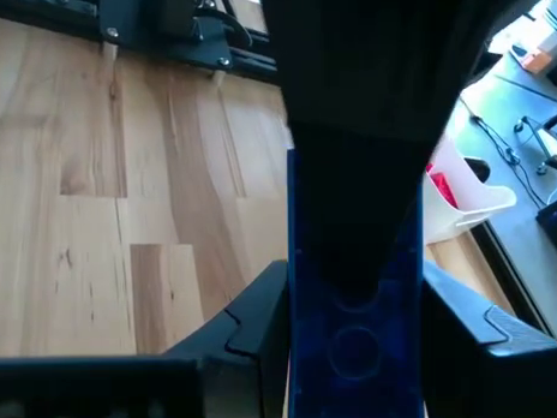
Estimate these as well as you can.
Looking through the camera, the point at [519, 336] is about 6.1cm away.
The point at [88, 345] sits 23.4cm from the camera.
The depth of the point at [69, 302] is 24.3cm.
